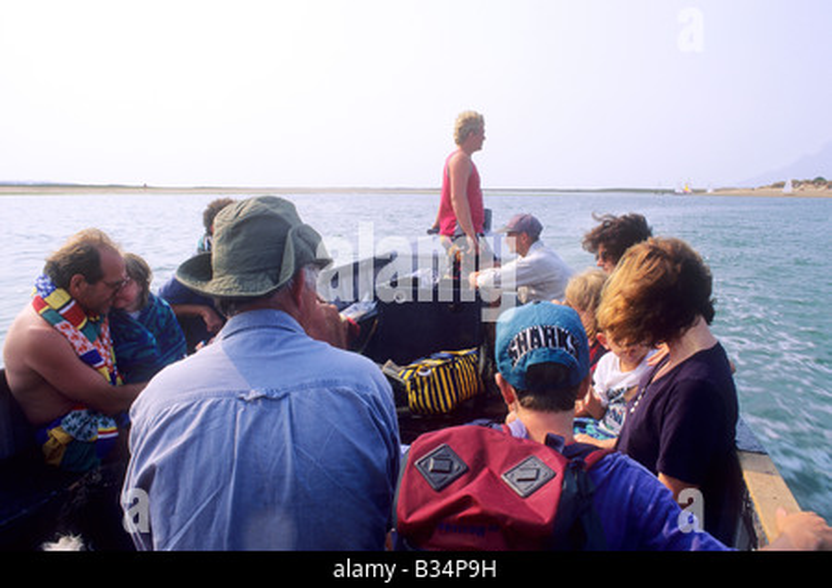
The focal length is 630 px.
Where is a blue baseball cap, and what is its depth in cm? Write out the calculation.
Position in the image: (540, 341)
Edges: (496, 341), (588, 344)
Size in pixels = sqrt((588 - 496)^2 + (344 - 341)^2) = 92 px
True size: about 18.0 cm
Distance from the camera = focal length * true size / size in pixels = 630 * 18.0 / 92 = 123.3 cm
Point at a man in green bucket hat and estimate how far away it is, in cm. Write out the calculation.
Position in the image: (263, 411)
Edges: (256, 548), (274, 196)
Size in pixels = sqrt((274 - 256)^2 + (548 - 196)^2) = 352 px
True size: about 58.5 cm
Distance from the camera = focal length * true size / size in pixels = 630 * 58.5 / 352 = 104.7 cm
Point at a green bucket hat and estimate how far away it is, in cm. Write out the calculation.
Position in the image: (254, 250)
Edges: (182, 281), (309, 226)
Size in pixels = sqrt((309 - 182)^2 + (281 - 226)^2) = 138 px
True size: about 27.3 cm
Distance from the camera = focal length * true size / size in pixels = 630 * 27.3 / 138 = 124.6 cm
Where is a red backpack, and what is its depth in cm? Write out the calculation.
Position in the image: (496, 492)
Edges: (398, 489), (590, 496)
Size in pixels = sqrt((590 - 398)^2 + (496 - 489)^2) = 192 px
True size: about 30.2 cm
Distance from the camera = focal length * true size / size in pixels = 630 * 30.2 / 192 = 99.1 cm
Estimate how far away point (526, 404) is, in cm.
120.6
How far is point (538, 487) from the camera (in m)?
0.98
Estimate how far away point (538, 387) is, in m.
1.20
